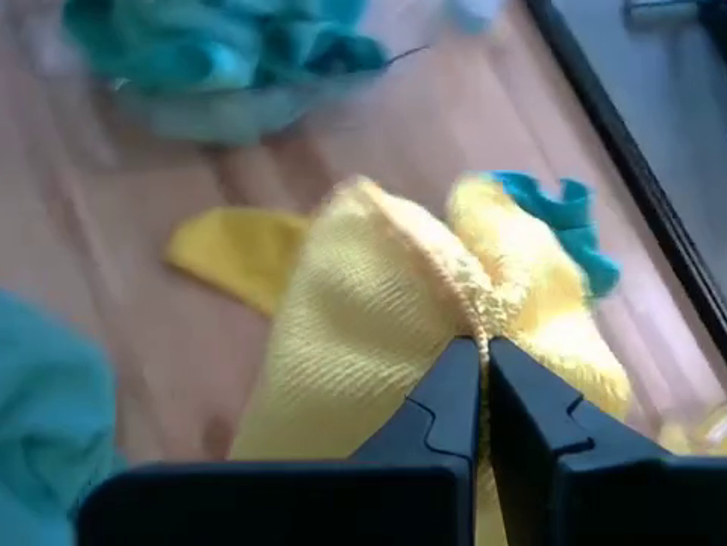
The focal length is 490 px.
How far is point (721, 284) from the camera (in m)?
1.991
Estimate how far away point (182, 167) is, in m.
0.354
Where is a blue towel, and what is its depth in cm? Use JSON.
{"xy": [31, 452], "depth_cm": 24.8}
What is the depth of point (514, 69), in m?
0.543
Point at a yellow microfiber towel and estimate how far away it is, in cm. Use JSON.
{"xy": [237, 244], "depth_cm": 34.3}
